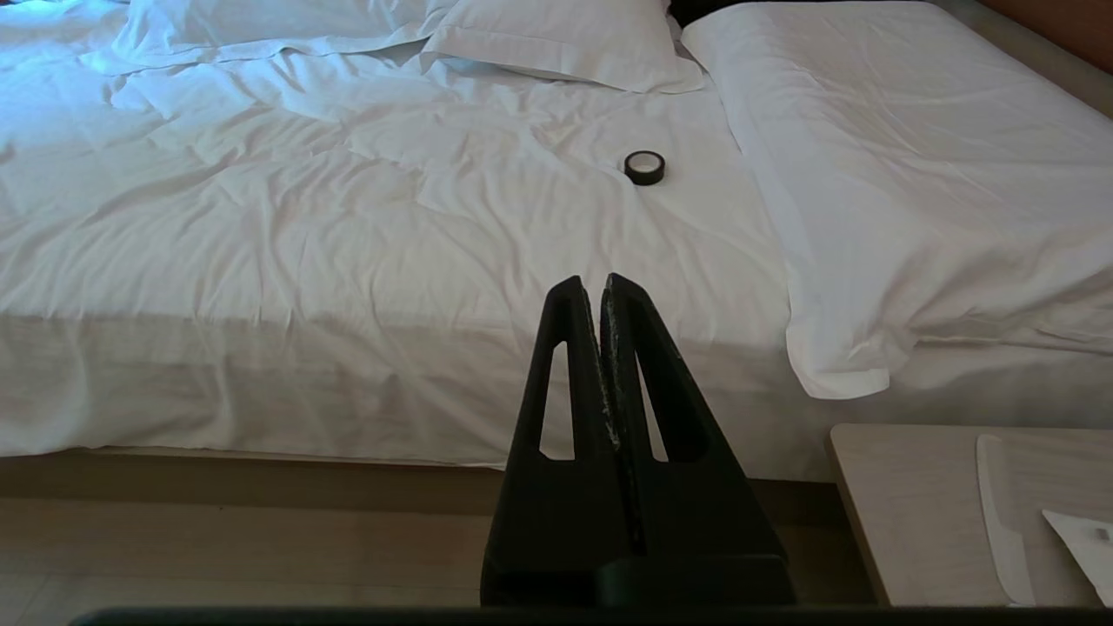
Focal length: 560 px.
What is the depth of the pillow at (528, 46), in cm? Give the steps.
Real size ≈ 43.7 cm
Edges: (426, 46), (673, 46)
Apparent size = 673 − 426 = 247 px
Distance = focal length × real size ÷ apparent size = 560 × 43.7 ÷ 247 = 99.1 cm
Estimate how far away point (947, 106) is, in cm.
72.8
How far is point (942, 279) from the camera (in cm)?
52.9
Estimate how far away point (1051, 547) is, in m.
0.48
